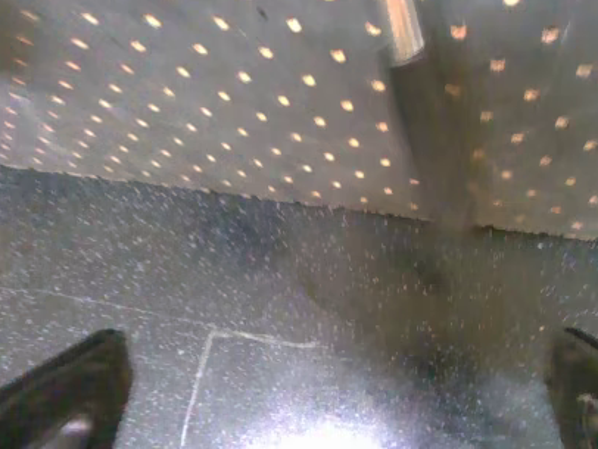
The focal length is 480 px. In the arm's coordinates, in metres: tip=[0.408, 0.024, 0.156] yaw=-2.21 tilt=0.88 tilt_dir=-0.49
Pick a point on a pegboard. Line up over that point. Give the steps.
Pegboard: at (145, 50)
Where the gripper would land: (392, 359)
Error right in the image ~ -0.084 m
Error up in the image ~ 0.106 m
Image right, in the arm's axes = (cos(yaw), sin(yaw)) = (cos(-2.21), sin(-2.21)) = (-0.597, -0.803)
Image up, in the arm's axes = (-sin(yaw), cos(yaw)) = (0.803, -0.597)
Move = error right * image right + error up * image up = -0.084 * (-0.597, -0.803) + 0.106 * (0.803, -0.597) = (0.135, 0.004) m
Goal = tip + move = (0.408, 0.024) + (0.135, 0.004) = (0.543, 0.028) m
Distance to move = sqrt(0.135**2 + 0.004**2) = 0.135 m
Lined up before moving (within 0.02 m)? 0.135 >= 0.02, so no
